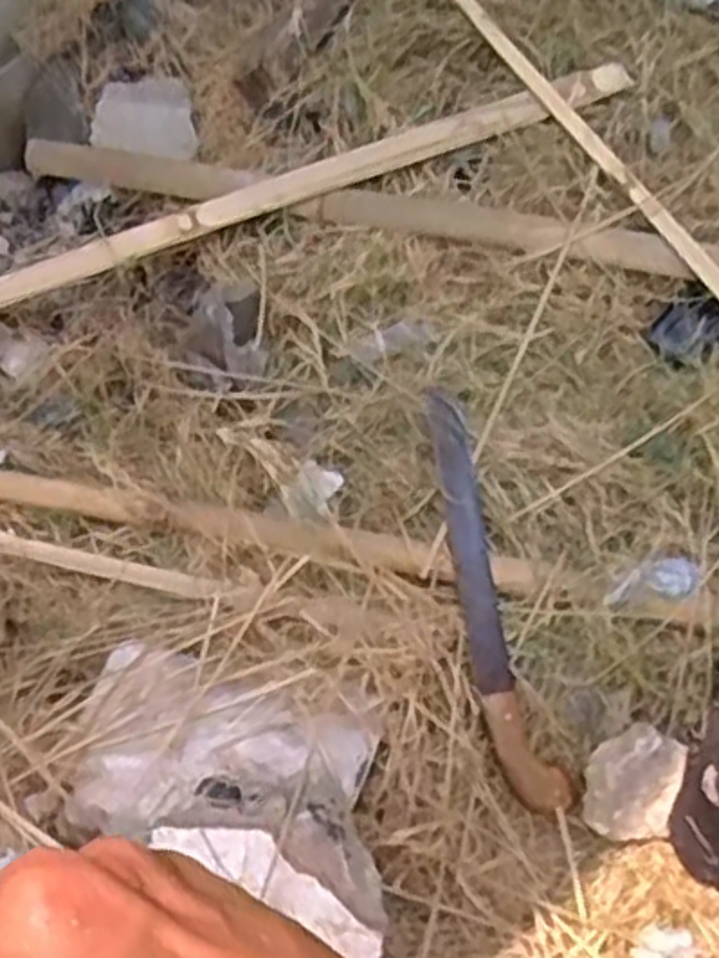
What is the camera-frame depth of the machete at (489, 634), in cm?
79.1
